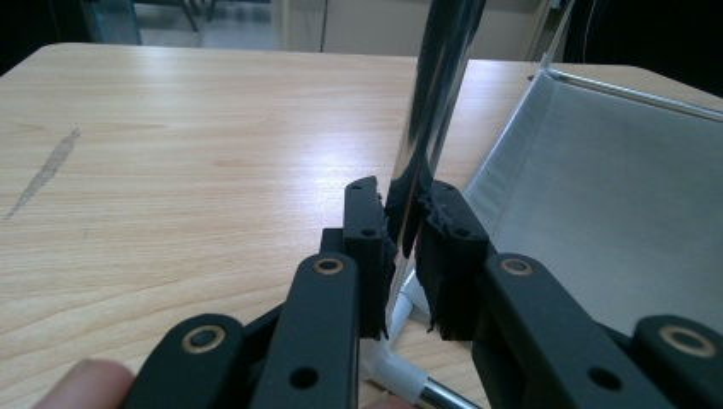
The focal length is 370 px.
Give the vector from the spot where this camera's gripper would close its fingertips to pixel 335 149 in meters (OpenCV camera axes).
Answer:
(-0.028, -0.041, 0.149)

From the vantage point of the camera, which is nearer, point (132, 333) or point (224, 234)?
point (132, 333)

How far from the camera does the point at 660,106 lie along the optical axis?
0.440 metres

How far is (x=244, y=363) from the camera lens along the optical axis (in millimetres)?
61

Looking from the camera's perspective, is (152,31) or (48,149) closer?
(48,149)

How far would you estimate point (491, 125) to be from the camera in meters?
0.332

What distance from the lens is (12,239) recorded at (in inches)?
6.38

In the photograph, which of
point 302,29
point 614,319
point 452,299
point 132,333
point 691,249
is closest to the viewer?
point 452,299

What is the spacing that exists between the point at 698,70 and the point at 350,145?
122.7 cm

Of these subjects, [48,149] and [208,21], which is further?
[208,21]

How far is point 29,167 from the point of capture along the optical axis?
204mm

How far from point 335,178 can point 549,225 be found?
13.5cm

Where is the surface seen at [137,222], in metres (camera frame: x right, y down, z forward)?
(-0.110, 0.009, 0.180)

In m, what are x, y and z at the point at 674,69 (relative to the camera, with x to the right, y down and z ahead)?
(0.899, -0.390, 1.054)

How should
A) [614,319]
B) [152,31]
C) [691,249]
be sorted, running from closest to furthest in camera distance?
[614,319]
[691,249]
[152,31]

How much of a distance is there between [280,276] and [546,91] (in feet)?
1.331

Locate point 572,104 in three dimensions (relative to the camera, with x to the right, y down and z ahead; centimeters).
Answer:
(23.6, -11.2, 41.2)

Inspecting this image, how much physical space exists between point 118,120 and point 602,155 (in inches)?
15.02

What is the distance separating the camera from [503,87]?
0.423 m

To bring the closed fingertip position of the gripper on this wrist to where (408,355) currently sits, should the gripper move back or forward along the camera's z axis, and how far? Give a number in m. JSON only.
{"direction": "forward", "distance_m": 0.030}

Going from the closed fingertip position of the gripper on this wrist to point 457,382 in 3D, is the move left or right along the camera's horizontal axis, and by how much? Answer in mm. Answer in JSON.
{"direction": "right", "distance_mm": 26}

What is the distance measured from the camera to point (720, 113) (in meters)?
0.424

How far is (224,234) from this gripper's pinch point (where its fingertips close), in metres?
0.105

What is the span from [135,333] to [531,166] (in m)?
0.272

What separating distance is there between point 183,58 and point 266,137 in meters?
0.186

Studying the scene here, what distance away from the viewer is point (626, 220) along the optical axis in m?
0.238

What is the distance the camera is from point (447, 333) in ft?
0.278
